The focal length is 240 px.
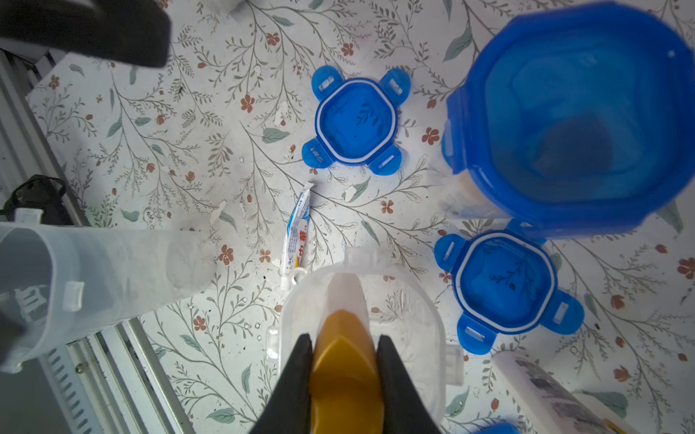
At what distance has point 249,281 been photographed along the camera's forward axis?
0.876 feet

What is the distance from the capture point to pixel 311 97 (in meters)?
0.27

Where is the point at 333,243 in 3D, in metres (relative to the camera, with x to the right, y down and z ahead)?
(-0.012, 0.030, 0.255)

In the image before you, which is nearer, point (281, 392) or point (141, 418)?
point (281, 392)

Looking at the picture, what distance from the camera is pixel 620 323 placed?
210mm

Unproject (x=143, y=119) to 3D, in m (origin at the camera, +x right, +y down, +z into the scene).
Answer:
(-0.254, -0.110, 0.306)

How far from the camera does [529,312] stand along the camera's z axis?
218 mm

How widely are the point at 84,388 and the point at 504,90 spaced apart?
48.6 cm

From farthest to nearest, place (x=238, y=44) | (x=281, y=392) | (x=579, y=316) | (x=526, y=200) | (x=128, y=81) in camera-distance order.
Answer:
(x=128, y=81) → (x=238, y=44) → (x=579, y=316) → (x=526, y=200) → (x=281, y=392)

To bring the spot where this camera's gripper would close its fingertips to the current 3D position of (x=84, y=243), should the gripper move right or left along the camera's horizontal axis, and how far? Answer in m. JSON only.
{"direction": "left", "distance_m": 0.171}

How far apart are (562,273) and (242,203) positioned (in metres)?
0.32

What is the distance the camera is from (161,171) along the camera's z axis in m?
0.30

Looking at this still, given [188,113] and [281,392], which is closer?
[281,392]

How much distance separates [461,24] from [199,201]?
0.34 metres

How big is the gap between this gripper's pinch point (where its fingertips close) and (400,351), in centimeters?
15.2

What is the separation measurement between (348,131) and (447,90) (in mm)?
108

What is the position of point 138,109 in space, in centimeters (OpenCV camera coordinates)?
(-26.2, -12.2, 30.8)

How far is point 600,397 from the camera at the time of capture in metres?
0.21

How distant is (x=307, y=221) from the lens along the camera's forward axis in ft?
0.84

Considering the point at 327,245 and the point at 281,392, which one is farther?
the point at 327,245

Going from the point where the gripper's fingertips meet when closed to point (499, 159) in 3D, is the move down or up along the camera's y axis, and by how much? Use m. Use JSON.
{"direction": "up", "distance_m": 0.071}

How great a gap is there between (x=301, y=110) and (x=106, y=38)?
0.689 ft

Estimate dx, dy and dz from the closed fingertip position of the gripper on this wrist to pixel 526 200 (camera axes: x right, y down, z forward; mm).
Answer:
(71, -55, 0)

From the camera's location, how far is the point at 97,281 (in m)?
0.16

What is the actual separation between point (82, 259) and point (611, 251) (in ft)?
1.33

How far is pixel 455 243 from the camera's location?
228mm

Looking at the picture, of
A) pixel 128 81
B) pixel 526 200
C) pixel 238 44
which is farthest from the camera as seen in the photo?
pixel 128 81
